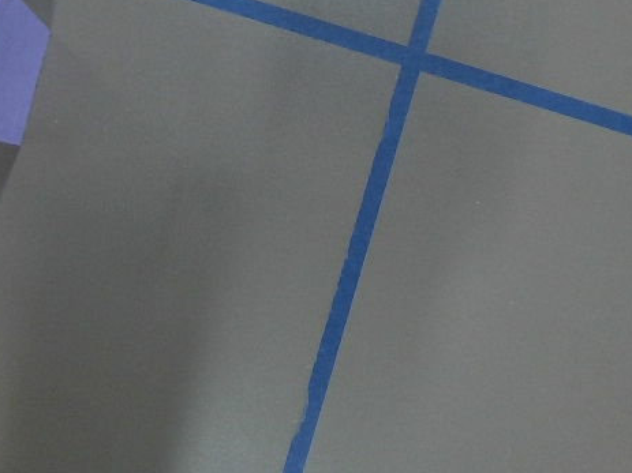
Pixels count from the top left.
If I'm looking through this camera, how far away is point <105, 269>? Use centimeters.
~31.2 centimeters
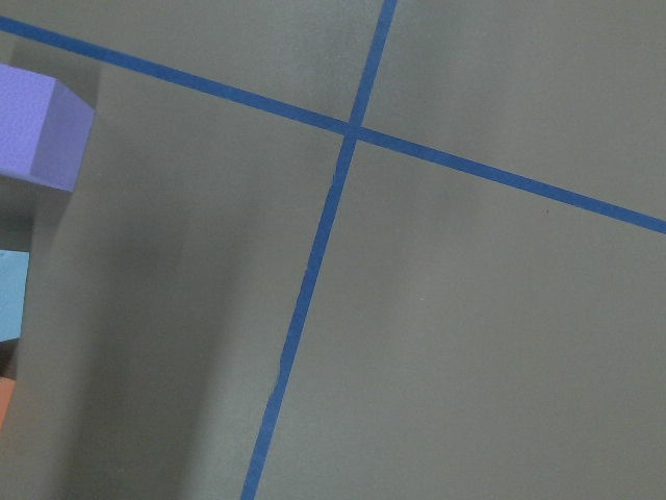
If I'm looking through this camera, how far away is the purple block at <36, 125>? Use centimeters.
~28.0 centimeters
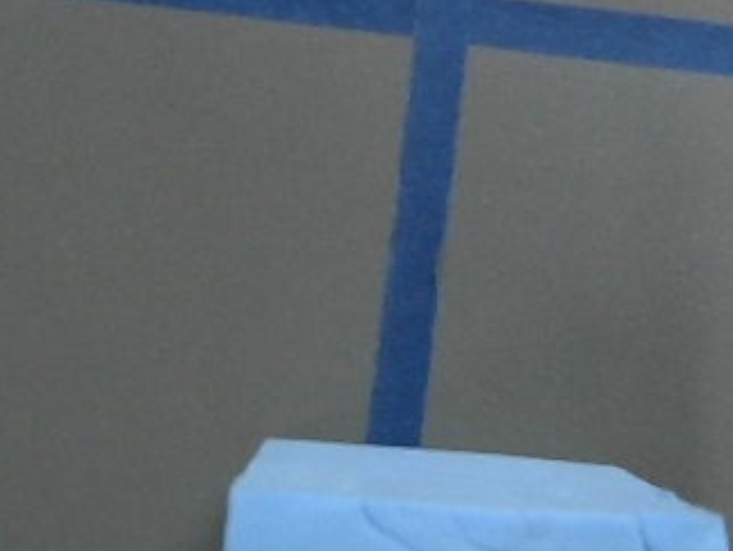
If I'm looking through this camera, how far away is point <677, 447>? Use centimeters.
~18.4 centimeters
